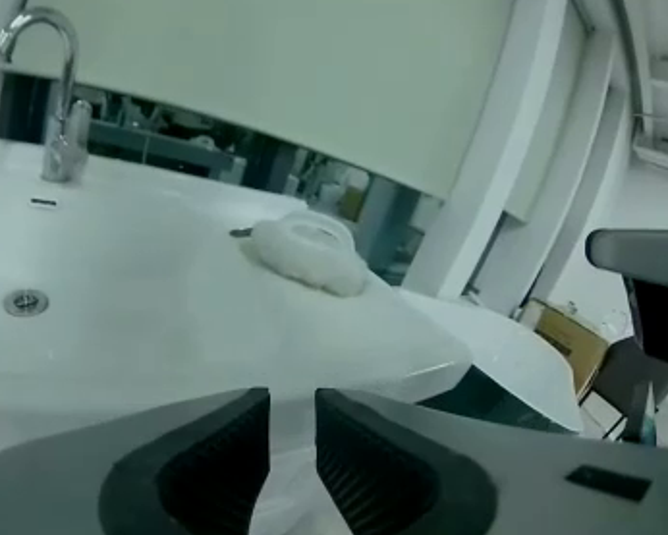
**Question:** How much distance lies between the spot at (26, 302) and the chrome tap at (66, 105), point to point? (Unit: centimetres) A rough figure will do. Answer in JSON.
**Answer:** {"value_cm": 30}

**Question:** Does the spot at (167, 80) sit beyond the 30 cm mark from the camera? Answer in JSON.
**Answer:** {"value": true}

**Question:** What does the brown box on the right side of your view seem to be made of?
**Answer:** It seems to be made of cardboard.

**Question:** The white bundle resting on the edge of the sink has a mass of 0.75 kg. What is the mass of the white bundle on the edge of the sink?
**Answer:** 0.75 kg

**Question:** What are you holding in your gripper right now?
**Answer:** You aren't holding anything; there's nothing between your gripper's fingers.

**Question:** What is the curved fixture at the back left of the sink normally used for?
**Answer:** It is normally used for running water into the sink.

